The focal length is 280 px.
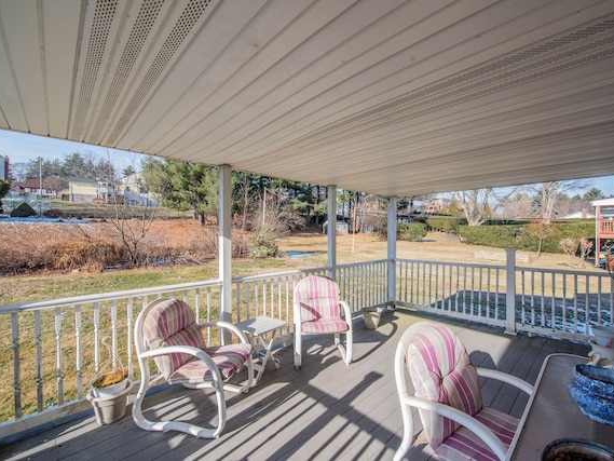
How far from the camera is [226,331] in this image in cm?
361

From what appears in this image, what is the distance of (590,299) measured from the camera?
6.72 meters

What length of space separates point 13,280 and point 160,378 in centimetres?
756

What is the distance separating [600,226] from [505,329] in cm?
868

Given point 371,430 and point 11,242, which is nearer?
point 371,430

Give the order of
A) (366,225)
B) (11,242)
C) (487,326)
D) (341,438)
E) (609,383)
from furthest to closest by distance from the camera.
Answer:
(366,225) > (11,242) > (487,326) > (341,438) > (609,383)

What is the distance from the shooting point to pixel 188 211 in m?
10.5

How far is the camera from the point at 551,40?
1166 mm

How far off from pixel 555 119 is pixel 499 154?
963 mm

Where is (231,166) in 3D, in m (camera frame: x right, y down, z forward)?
(-0.96, -0.82, 3.71)

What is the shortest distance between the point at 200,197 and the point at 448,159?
31.2 feet

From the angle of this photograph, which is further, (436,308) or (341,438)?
(436,308)

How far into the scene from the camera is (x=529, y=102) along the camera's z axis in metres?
1.73

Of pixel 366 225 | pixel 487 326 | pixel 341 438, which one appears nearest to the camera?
pixel 341 438

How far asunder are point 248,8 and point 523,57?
125cm

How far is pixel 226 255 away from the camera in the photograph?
3614 mm

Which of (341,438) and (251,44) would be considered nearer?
(251,44)

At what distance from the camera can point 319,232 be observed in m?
14.8

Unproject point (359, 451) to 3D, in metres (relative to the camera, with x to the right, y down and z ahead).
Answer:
(0.39, 1.62, 2.07)

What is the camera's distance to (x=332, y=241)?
4.82 meters

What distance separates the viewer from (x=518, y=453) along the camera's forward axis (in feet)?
3.22

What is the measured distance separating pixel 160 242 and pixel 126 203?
1514 mm

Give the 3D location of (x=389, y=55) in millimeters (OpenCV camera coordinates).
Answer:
(380, -805, 1297)
